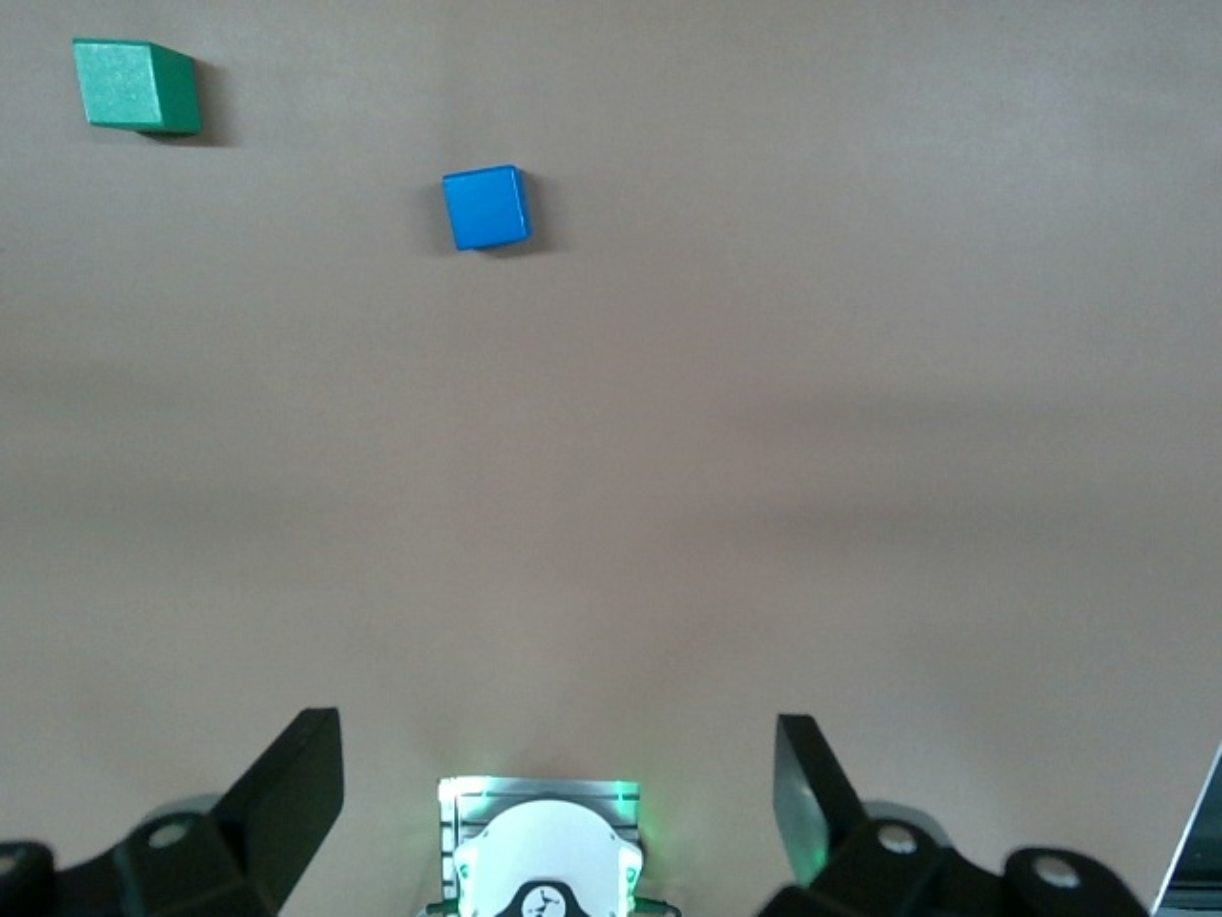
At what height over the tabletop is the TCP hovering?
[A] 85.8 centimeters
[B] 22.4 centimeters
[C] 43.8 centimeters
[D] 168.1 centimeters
[C]
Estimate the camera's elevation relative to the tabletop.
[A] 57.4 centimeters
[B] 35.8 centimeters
[A]
